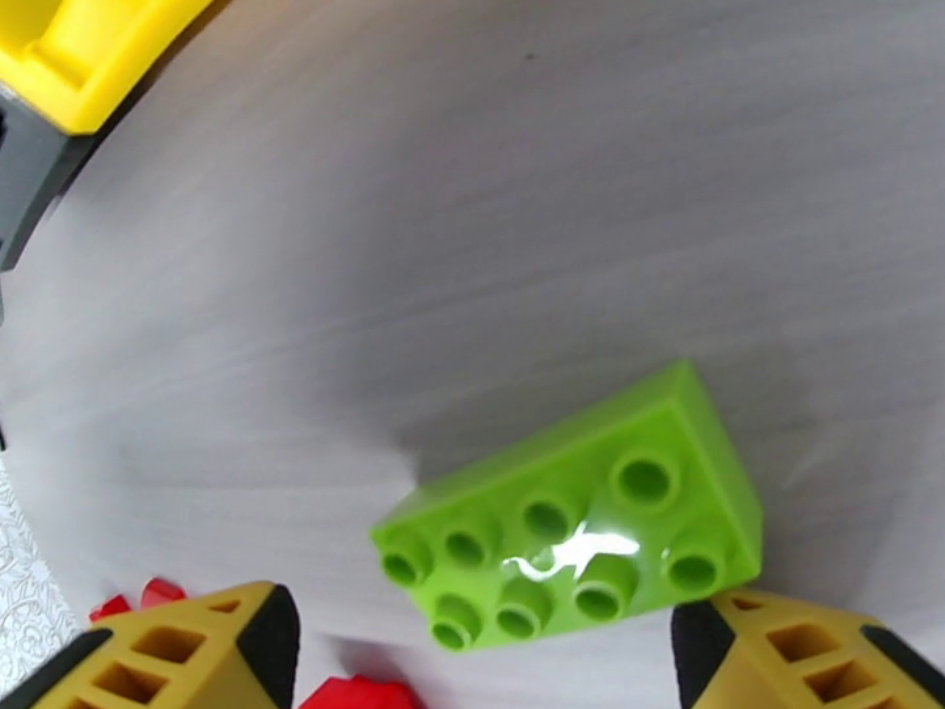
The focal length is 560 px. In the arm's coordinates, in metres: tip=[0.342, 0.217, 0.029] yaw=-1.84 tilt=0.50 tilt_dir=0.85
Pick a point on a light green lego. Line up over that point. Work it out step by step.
Light green lego: at (623, 510)
Going straight down, the gripper lands at: (507, 617)
Gap right in the picture ≈ 0.019 m
Gap up in the picture ≈ 0.030 m
Picture right, in the arm's axes = (cos(yaw), sin(yaw)) = (cos(-1.84), sin(-1.84)) = (-0.266, -0.964)
Picture up, in the arm's axes = (-sin(yaw), cos(yaw)) = (0.964, -0.266)
Move = gap right · picture right + gap up · picture up = 0.019 · (-0.266, -0.964) + 0.030 · (0.964, -0.266) = (0.024, -0.026) m
Goal = tip + move = (0.342, 0.217) + (0.024, -0.026) = (0.366, 0.191) m
Distance to move = √(0.024² + (-0.026)²) = 0.035 m
Lined up already (within 0.02 m)? 0.035 ≥ 0.02, so no
